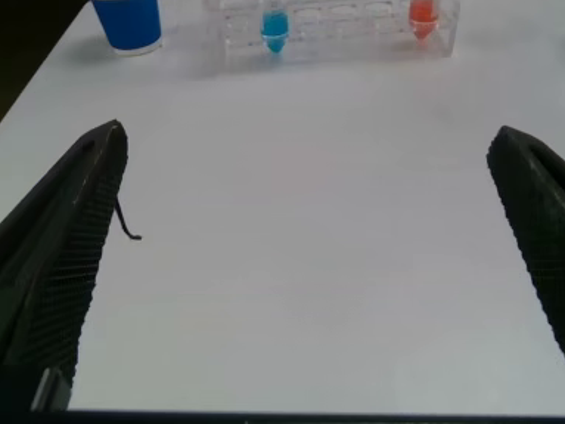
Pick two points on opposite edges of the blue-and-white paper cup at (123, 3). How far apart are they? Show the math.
Physical size ~ 6.3 cm
Edges: (95, 6), (156, 0)
Size in pixels = sqrt((156 - 95)**2 + (6 - 0)**2) = 61 px
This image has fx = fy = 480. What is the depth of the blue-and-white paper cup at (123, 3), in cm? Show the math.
Depth = focal length * physical size / size in pixels = 480 * 6.3 / 61 = 49.6 cm
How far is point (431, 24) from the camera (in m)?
0.455
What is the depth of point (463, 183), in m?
0.336
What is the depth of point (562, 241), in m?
0.085
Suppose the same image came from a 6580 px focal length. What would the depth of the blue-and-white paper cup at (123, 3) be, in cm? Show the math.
Depth = focal length * physical size / size in pixels = 6580 * 6.3 / 61 = 679.6 cm
